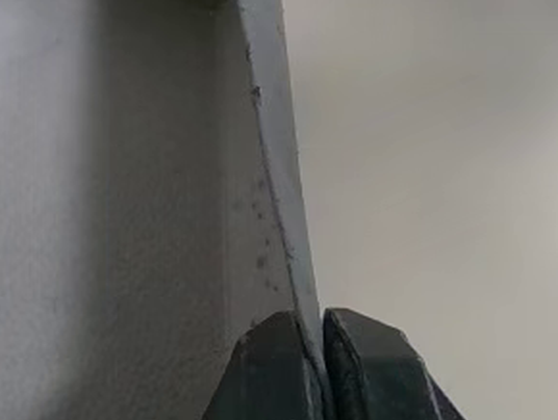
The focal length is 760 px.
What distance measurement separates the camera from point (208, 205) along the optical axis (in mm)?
126

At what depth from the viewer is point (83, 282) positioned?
0.358 ft

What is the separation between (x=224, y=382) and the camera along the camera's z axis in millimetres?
76

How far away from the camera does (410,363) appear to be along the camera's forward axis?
7.6 centimetres

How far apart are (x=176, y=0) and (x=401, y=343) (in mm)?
96

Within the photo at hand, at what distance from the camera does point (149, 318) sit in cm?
10.9

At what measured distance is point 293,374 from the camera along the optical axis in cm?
7.4

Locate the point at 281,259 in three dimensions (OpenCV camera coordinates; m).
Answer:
(0.000, 0.007, 0.109)

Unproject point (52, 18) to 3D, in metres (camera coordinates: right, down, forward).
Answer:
(-0.041, -0.035, 0.139)

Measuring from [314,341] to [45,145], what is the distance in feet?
0.20

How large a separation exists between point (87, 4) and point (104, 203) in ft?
0.15

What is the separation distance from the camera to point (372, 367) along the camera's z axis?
7.4 centimetres

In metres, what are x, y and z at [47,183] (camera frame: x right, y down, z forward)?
(-0.036, -0.004, 0.117)

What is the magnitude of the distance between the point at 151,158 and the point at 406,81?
0.07 metres

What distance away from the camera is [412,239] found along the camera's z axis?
0.473 feet

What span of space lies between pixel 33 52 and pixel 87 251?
0.04m

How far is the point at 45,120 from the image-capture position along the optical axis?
0.12 m
